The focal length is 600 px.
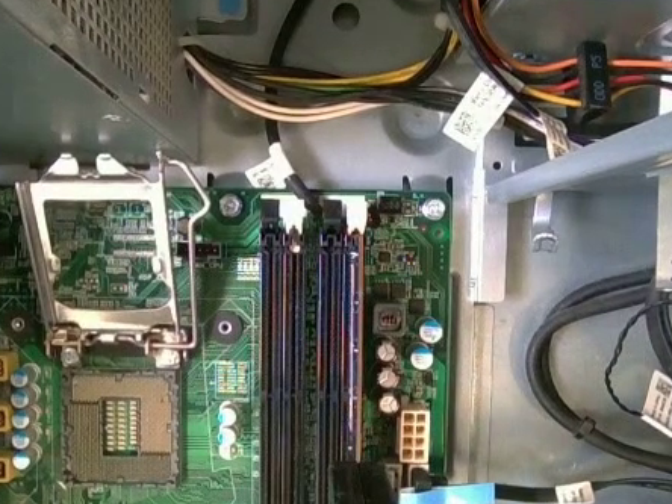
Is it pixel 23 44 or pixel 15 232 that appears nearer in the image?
pixel 23 44

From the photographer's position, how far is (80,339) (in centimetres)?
20.5

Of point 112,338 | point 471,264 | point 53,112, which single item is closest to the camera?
point 53,112

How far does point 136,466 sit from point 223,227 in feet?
0.302

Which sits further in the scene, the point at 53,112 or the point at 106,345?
the point at 106,345

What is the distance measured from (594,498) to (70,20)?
234 millimetres

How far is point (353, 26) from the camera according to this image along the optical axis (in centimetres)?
22.6

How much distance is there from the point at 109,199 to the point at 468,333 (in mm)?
137

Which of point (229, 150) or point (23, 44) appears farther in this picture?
point (229, 150)

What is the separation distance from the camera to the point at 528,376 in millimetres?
225

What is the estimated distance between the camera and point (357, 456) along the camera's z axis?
0.205 metres

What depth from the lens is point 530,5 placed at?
0.172 m

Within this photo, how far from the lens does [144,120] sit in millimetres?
152

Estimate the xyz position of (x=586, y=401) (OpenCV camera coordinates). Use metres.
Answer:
(0.098, 0.059, 0.232)

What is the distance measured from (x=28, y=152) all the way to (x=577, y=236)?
19.8cm

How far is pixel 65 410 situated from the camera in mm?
207

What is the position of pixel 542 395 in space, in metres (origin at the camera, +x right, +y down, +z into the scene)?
(0.078, 0.054, 0.223)

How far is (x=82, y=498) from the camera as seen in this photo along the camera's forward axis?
210 millimetres

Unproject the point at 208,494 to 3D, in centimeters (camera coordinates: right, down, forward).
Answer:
(-4.7, 8.9, 21.2)

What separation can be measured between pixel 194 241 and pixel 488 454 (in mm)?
139

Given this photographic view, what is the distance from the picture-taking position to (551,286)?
23.2 cm

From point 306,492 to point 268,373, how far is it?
45 millimetres

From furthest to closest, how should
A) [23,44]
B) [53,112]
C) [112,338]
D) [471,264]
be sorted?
1. [471,264]
2. [112,338]
3. [53,112]
4. [23,44]
